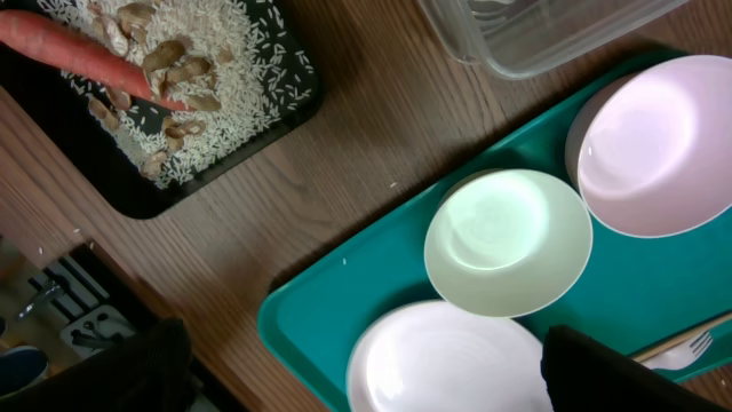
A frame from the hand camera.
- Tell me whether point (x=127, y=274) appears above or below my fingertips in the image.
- Above
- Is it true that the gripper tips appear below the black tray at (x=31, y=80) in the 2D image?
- Yes
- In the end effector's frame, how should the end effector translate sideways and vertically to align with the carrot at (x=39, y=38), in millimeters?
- Left: 221 millimeters and up: 65 millimeters
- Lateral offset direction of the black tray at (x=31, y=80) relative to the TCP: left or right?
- Left
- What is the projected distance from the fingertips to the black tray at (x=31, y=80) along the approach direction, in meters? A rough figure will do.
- 0.21 meters
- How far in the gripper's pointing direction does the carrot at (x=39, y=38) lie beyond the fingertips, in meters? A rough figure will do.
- 0.20 meters
